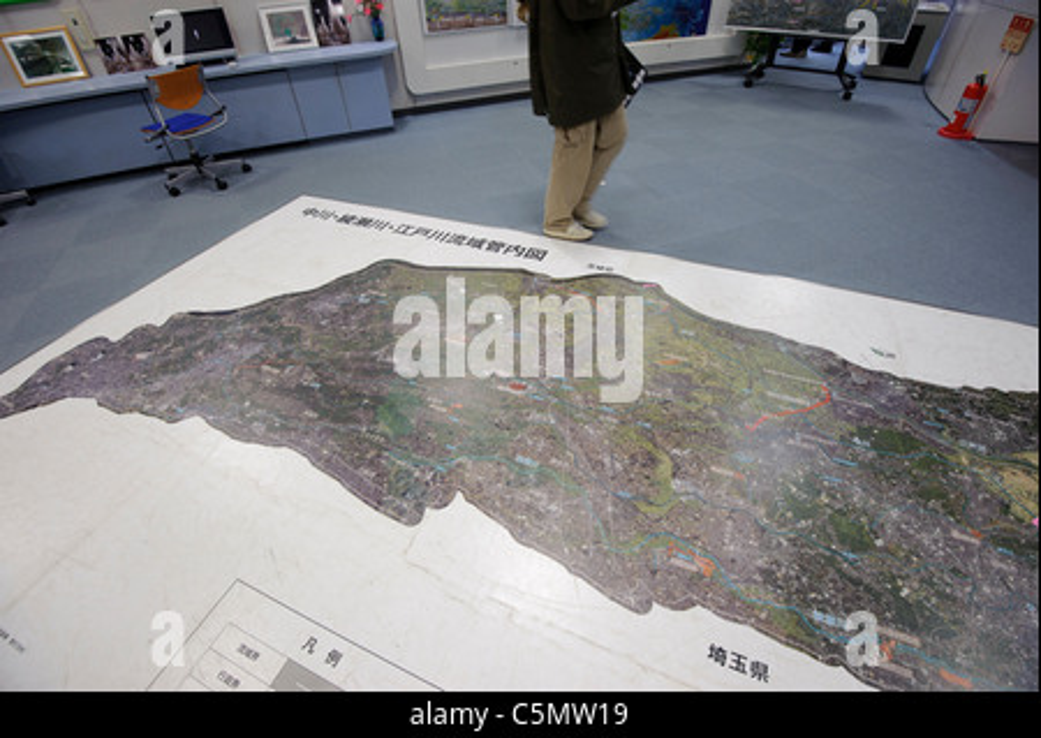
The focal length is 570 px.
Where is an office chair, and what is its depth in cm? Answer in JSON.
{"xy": [186, 123], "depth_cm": 401.8}
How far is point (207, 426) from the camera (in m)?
2.410
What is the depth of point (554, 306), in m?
2.865
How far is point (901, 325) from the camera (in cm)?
264.1
